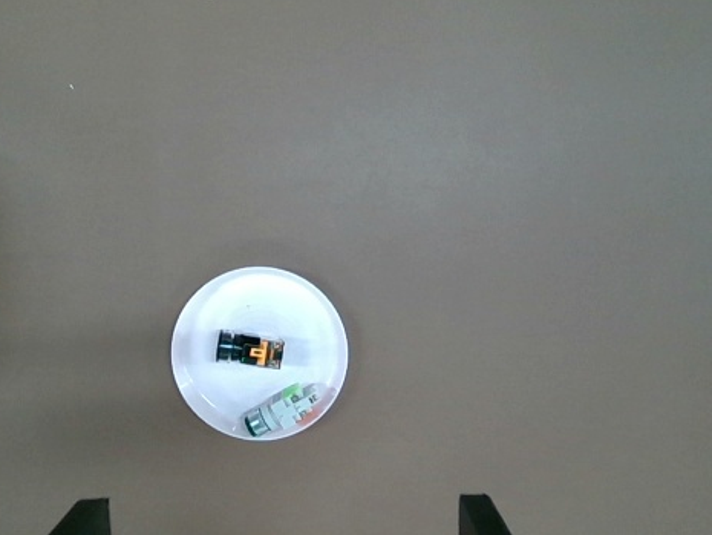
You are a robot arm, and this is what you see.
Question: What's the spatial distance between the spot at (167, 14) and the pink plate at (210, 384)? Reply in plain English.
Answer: In the real scene, the spot at (167, 14) and the pink plate at (210, 384) are separated by 385 mm, point to point.

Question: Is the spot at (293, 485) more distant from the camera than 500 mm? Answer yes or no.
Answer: yes

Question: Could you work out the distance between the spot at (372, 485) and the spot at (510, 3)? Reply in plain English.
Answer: Measured point to point, the spot at (372, 485) and the spot at (510, 3) are 533 mm apart.

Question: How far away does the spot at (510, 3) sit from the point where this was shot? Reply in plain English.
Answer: The spot at (510, 3) lies at roughly 629 mm from the camera.

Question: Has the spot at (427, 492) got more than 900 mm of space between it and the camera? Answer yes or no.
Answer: no

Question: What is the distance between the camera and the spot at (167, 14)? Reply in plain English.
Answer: The picture puts the spot at (167, 14) at a depth of 601 mm.

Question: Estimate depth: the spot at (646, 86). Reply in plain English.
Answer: Looking through the camera, the spot at (646, 86) is about 646 mm away.

